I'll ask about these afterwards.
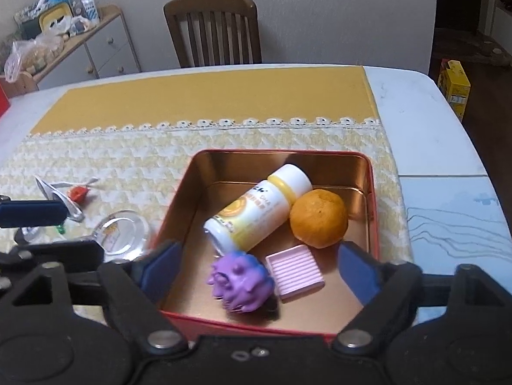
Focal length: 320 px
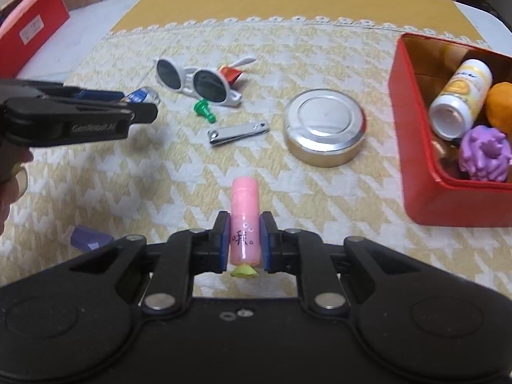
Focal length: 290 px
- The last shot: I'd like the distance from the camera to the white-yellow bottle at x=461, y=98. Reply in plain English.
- Estimated at 7.8 inches.
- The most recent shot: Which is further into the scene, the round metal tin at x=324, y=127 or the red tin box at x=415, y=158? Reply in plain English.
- Probably the round metal tin.
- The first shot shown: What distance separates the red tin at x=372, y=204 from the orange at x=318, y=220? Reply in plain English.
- The distance is about 2.0 inches.
